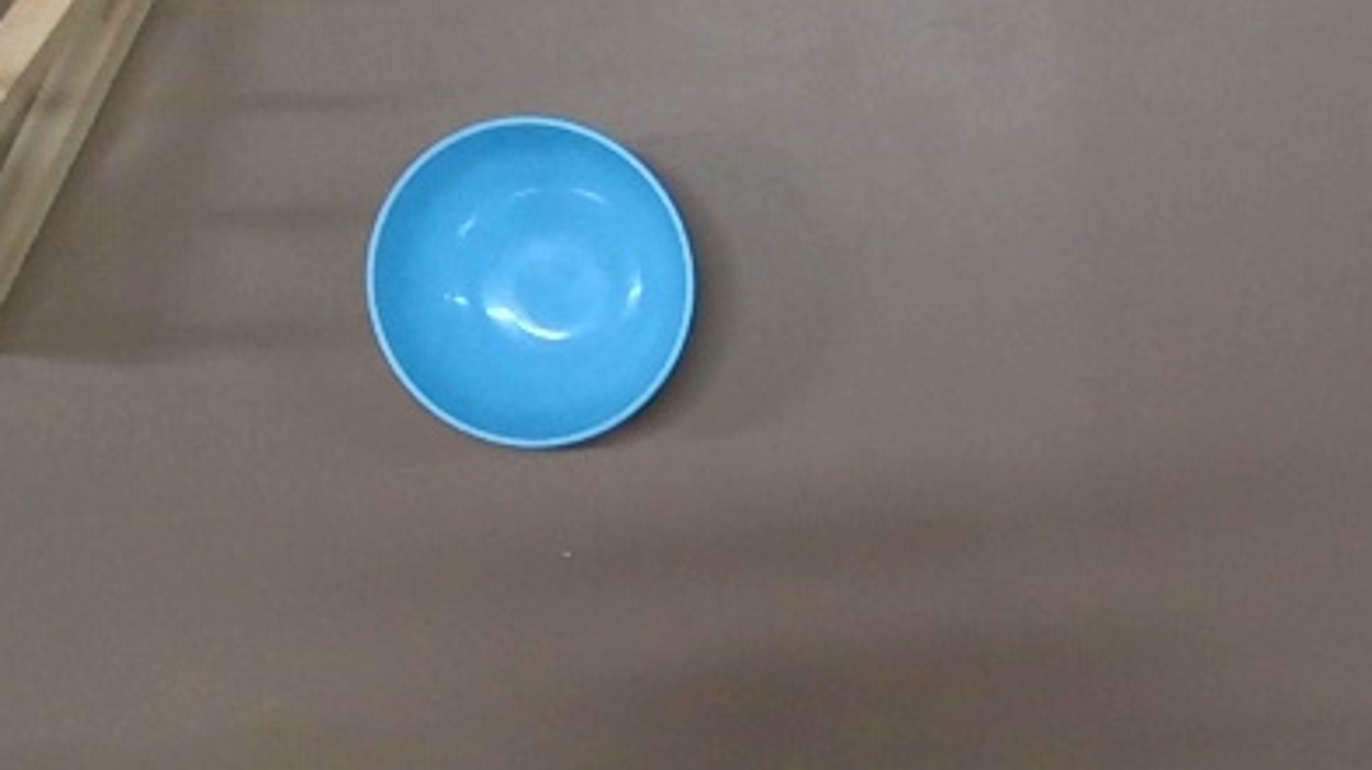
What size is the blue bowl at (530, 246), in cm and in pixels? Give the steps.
Physical size ~ 13.6 cm
Opposite edges: (413, 164), (645, 397)
Apparent size = sqrt((645 - 413)**2 + (397 - 164)**2) = 329 px
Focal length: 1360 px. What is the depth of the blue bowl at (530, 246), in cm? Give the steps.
Depth = focal length * physical size / apparent size = 1360 * 13.6 / 329 = 56.2 cm
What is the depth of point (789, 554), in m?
0.609
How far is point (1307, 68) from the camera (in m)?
0.583
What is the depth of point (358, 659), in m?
0.618
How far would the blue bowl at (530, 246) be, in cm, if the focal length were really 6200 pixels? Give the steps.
Depth = focal length * physical size / apparent size = 6200 * 13.6 / 329 = 256.3 cm
